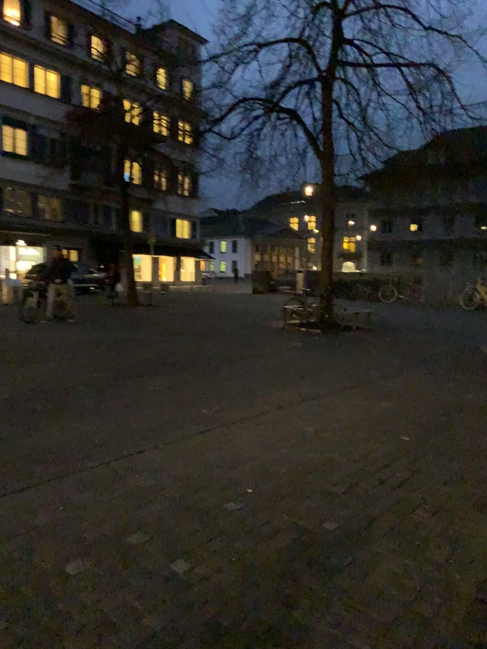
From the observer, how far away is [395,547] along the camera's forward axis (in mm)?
2586

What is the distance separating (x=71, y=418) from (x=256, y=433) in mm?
1577

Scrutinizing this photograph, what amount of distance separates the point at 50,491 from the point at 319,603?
170cm

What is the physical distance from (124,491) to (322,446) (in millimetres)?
1622

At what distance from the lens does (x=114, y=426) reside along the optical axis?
440cm

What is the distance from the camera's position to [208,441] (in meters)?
4.12

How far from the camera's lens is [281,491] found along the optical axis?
3205mm

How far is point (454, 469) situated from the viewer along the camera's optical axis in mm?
3662

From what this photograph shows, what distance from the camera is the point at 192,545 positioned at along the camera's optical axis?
254 cm

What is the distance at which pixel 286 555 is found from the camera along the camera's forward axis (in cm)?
248

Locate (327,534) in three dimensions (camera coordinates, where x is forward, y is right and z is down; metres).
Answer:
(2.69, 0.42, 1.09)

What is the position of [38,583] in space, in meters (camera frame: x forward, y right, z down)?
(2.20, -0.84, 1.09)

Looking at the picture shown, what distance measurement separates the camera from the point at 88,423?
4.43 metres

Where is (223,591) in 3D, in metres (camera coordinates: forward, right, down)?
(2.19, -0.08, 1.12)

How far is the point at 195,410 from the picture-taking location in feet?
16.4

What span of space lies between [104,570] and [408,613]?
1261 mm
